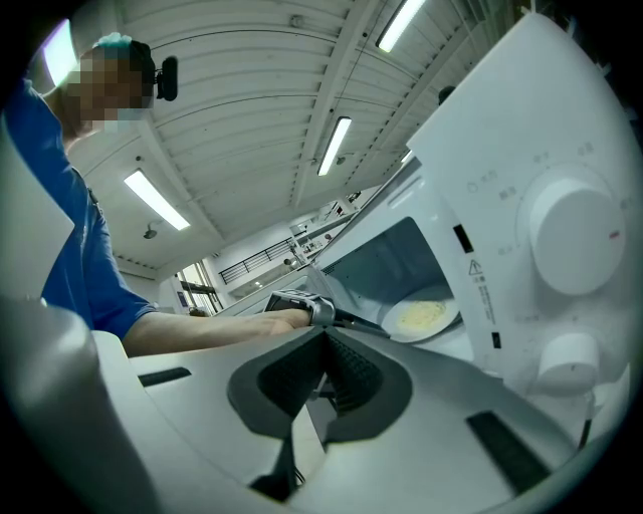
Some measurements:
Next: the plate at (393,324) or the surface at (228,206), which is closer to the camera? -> The plate at (393,324).
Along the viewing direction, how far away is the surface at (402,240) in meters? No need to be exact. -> Approx. 0.4 m.
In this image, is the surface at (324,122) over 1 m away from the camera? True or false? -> True.
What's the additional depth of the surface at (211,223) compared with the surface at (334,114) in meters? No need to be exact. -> Approx. 0.6 m.
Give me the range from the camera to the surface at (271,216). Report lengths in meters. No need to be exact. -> Approx. 3.4 m.
